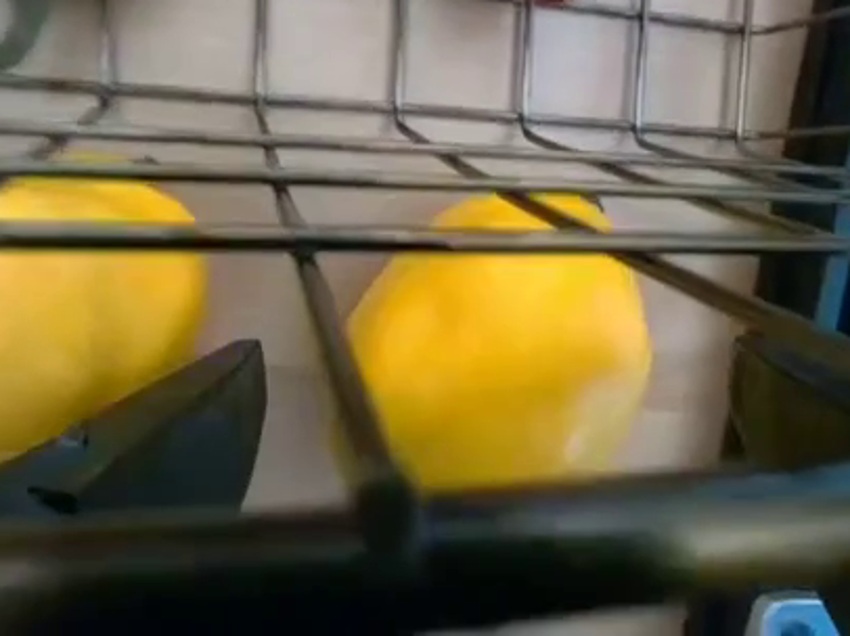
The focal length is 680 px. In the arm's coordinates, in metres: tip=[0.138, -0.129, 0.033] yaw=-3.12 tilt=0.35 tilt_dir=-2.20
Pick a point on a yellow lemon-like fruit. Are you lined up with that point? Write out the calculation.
Yellow lemon-like fruit: pixel (501, 344)
Spot straight below the gripper: (489, 368)
Error right in the picture ≈ 0.002 m
Error up in the picture ≈ 0.004 m
Picture right, in the arm's axes = (cos(yaw), sin(yaw)) = (cos(-3.12), sin(-3.12)) = (-1.000, -0.022)
Picture up, in the arm's axes = (-sin(yaw), cos(yaw)) = (0.022, -1.000)
Move = error right × picture right + error up × picture up = 0.002 × (-1.000, -0.022) + 0.004 × (0.022, -1.000) = (-0.002, -0.004) m
Target = tip + move = (0.138, -0.129) + (-0.002, -0.004) = (0.136, -0.133) m
Distance to move = √((-0.002)² + (-0.004)²) = 0.004 m
Lined up (within 0.02 m)? 0.004 < 0.02, so yes
